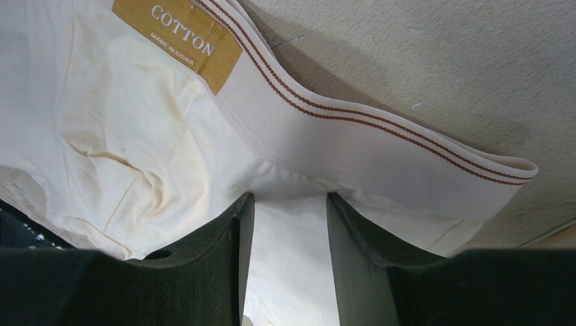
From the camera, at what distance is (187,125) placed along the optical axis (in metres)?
0.150

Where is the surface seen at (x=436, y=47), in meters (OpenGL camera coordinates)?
(0.051, 0.044, -0.105)

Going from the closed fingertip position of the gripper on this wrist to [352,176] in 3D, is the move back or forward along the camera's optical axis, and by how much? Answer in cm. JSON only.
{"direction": "back", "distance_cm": 2.0}

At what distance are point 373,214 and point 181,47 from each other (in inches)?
4.51

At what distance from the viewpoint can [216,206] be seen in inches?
6.78

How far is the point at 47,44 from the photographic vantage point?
0.493 ft

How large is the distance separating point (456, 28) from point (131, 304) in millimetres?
120

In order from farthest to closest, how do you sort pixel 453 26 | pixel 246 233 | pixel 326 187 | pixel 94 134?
1. pixel 94 134
2. pixel 326 187
3. pixel 246 233
4. pixel 453 26

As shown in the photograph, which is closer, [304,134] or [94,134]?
[304,134]

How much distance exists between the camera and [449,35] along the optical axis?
102 millimetres

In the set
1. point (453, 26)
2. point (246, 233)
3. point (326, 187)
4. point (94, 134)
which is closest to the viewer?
point (453, 26)

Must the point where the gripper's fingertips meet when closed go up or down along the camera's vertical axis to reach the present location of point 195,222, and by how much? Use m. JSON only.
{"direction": "down", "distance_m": 0.019}

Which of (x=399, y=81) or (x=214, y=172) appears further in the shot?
(x=214, y=172)

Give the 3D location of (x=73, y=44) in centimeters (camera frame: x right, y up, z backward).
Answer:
(-11.0, 6.2, -14.5)

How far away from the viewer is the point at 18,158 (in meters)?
0.206

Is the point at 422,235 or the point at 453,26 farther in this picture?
the point at 422,235

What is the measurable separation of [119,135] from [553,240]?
0.225m

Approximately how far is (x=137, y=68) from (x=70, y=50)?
40mm

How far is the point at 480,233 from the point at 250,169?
0.116m

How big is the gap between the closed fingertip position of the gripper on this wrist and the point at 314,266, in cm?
6.0

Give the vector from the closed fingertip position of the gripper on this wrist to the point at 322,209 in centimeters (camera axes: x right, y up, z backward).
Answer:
(1.7, -0.7, -0.6)

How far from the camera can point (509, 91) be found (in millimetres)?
106

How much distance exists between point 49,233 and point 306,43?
1.003 ft

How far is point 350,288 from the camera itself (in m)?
0.087

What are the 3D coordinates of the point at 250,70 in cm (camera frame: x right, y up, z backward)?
(-1.7, 3.8, -11.6)

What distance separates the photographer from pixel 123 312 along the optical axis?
1.60 inches

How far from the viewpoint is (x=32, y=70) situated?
0.163m
